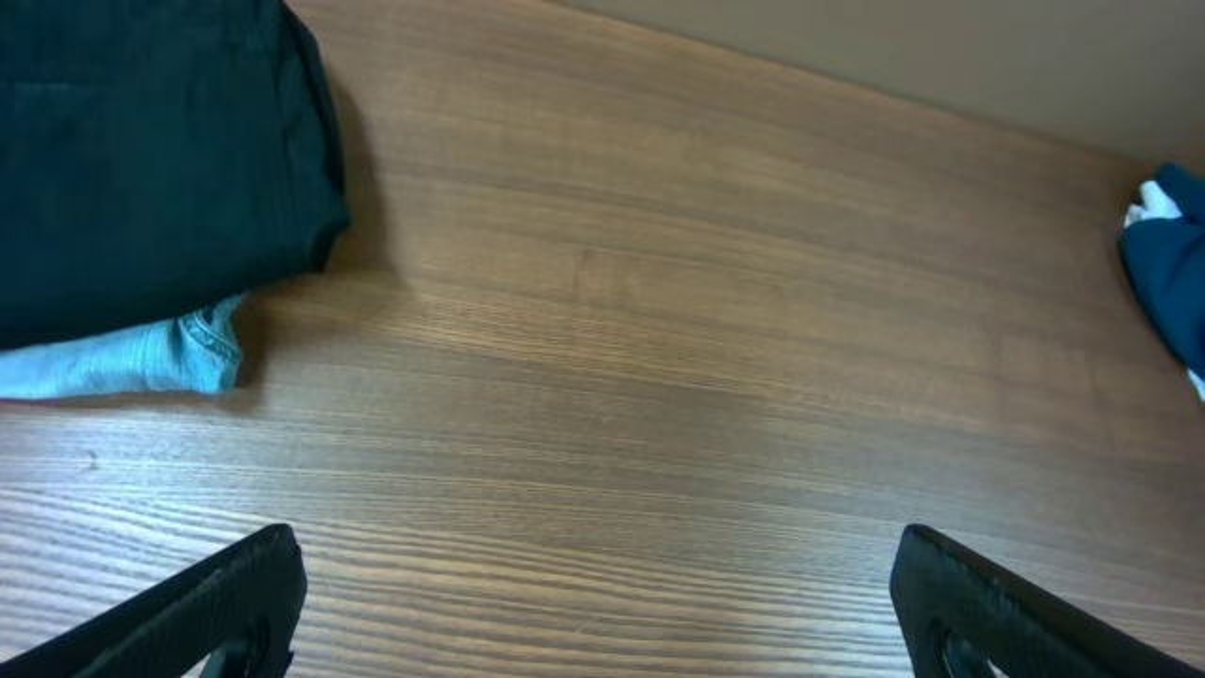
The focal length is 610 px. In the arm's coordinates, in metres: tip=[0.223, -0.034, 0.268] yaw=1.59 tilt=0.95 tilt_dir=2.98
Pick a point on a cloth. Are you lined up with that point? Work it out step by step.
Cloth: pixel (177, 355)
Spot straight below the gripper: (480, 626)
Error right in the picture ~ -0.176 m
Error up in the picture ~ 0.127 m
Picture right, in the arm's axes = (cos(yaw), sin(yaw)) = (cos(1.59), sin(1.59)) = (-0.019, 1.000)
Picture up, in the arm's axes = (-sin(yaw), cos(yaw)) = (-1.000, -0.019)
Move = error right * picture right + error up * picture up = -0.176 * (-0.019, 1.000) + 0.127 * (-1.000, -0.019) = (-0.124, -0.178) m
Goal = tip + move = (0.223, -0.034) + (-0.124, -0.178) = (0.099, -0.212) m
Length of the move = sqrt((-0.124)**2 + (-0.178)**2) = 0.217 m
Lined up (within 0.02 m)? 0.217 >= 0.02, so no
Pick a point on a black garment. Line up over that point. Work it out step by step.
Black garment: pixel (174, 206)
Spot straight below the gripper: (480, 626)
Error right in the picture ~ -0.185 m
Error up in the picture ~ 0.196 m
Picture right, in the arm's axes = (cos(yaw), sin(yaw)) = (cos(1.59), sin(1.59)) = (-0.019, 1.000)
Picture up, in the arm's axes = (-sin(yaw), cos(yaw)) = (-1.000, -0.019)
Move = error right * picture right + error up * picture up = -0.185 * (-0.019, 1.000) + 0.196 * (-1.000, -0.019) = (-0.192, -0.189) m
Goal = tip + move = (0.223, -0.034) + (-0.192, -0.189) = (0.031, -0.223) m
Length of the move = sqrt((-0.192)**2 + (-0.189)**2) = 0.269 m
Lined up before the move (within 0.02 m)? 0.269 >= 0.02, so no
